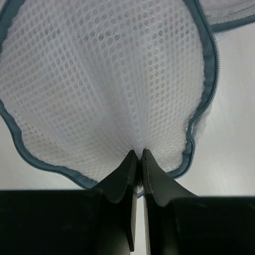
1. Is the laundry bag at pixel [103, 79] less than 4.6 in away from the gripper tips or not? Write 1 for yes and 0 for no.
1
